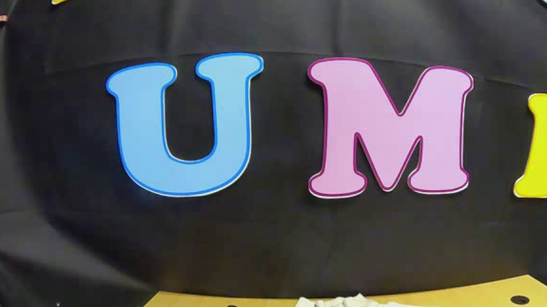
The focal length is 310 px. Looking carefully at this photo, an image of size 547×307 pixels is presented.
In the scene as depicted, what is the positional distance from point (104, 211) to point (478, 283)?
0.989 m

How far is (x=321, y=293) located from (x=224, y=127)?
1.620ft

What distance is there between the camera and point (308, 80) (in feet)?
1.828

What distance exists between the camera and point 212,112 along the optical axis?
58.1 cm

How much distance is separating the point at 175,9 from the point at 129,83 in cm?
20.0

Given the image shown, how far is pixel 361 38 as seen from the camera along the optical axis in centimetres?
54.6

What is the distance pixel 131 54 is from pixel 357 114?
49.1 cm

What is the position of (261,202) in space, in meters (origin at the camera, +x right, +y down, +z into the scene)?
(-0.026, 0.114, 0.613)

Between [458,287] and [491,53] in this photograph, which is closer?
[491,53]

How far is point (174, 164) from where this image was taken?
60.1cm

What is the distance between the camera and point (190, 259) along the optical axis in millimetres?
663

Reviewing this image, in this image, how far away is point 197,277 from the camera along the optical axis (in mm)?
676

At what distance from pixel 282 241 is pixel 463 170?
0.430 metres

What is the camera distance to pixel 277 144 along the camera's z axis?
0.584m

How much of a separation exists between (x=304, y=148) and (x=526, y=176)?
52.9cm

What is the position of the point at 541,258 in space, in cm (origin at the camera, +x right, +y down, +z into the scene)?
(76.6, 30.6, 56.9)

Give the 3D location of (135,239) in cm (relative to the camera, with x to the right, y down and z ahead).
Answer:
(-34.1, 22.4, 66.0)

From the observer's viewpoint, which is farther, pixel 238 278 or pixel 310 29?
pixel 238 278

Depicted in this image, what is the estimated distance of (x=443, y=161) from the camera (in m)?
0.546

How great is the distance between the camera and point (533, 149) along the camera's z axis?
51.7cm
